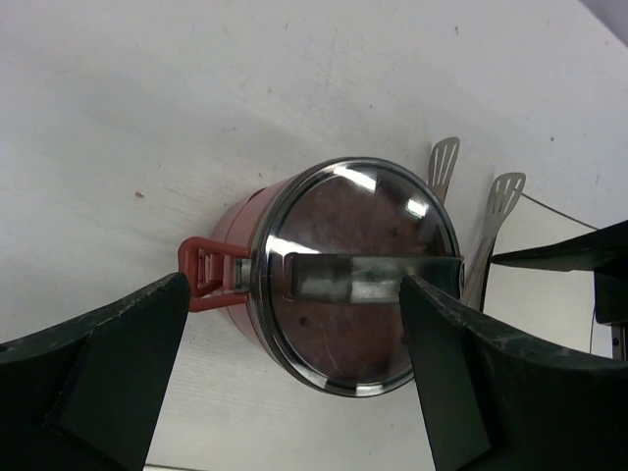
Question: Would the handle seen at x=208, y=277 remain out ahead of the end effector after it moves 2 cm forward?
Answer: yes

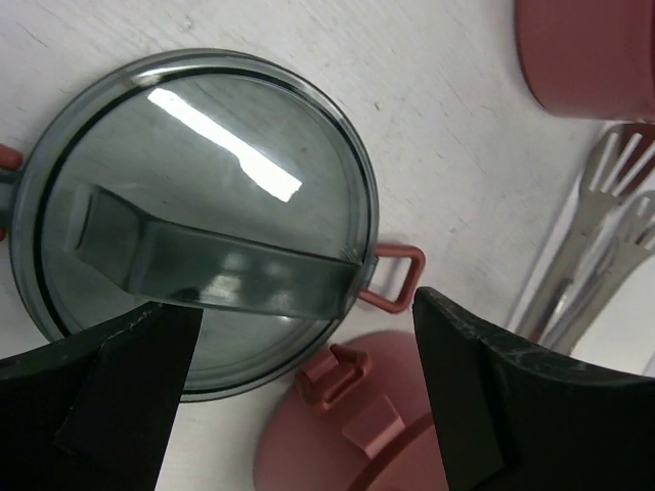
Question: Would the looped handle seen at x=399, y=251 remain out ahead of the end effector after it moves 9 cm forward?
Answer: no

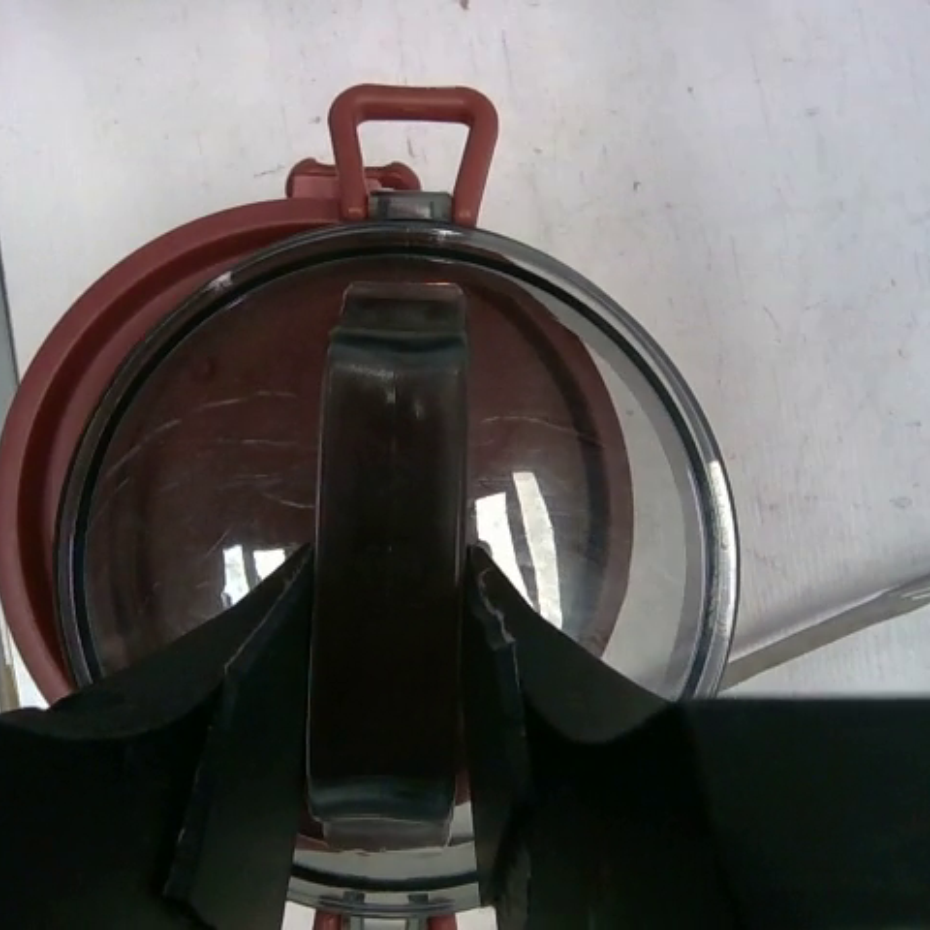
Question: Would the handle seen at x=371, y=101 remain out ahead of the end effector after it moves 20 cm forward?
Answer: no

